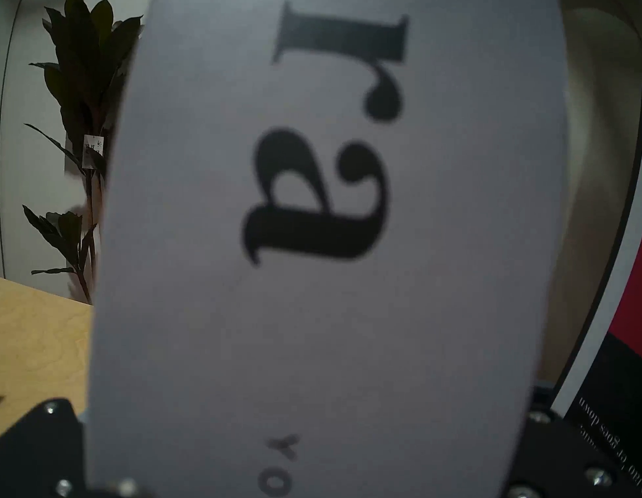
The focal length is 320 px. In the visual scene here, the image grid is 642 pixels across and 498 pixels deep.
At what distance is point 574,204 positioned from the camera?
4.257 feet

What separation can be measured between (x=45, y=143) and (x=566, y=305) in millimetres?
2759

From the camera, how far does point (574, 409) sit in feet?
0.439

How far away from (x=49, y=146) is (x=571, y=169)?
2.539m

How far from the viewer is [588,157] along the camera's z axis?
1253 mm

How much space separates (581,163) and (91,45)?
1.932 m

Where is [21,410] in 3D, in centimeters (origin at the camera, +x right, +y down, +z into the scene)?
(-29.1, 15.5, 23.7)

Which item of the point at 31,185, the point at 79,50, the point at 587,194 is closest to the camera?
the point at 79,50

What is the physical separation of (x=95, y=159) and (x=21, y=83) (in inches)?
43.36

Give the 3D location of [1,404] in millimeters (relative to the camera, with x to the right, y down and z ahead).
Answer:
(-319, 152, 234)

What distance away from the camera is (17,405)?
0.240 m

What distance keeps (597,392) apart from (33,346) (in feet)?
1.746

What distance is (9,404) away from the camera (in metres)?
0.237

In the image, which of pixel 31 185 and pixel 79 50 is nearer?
pixel 79 50

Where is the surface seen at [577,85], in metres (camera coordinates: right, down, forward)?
(1.088, -0.697, 1.203)

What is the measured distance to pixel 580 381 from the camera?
136 mm

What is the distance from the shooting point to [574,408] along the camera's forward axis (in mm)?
133

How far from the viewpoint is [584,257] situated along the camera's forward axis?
1332 millimetres

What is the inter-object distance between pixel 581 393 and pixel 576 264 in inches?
62.24

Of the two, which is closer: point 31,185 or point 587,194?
point 587,194

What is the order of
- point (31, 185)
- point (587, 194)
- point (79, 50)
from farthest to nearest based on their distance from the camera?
point (31, 185), point (587, 194), point (79, 50)

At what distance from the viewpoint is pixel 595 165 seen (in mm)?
1255
